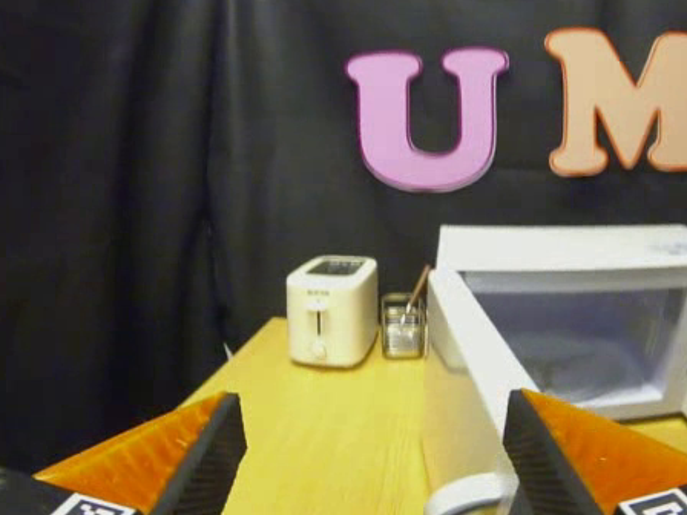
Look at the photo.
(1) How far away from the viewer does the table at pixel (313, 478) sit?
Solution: 47.2 centimetres
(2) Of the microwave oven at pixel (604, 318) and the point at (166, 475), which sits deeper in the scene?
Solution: The microwave oven at pixel (604, 318)
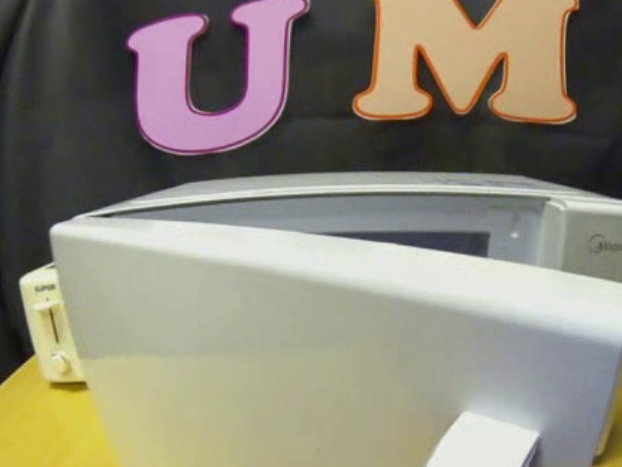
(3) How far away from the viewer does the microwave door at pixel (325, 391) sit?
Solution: 13.5 centimetres
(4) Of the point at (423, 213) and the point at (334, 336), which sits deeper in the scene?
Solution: The point at (423, 213)
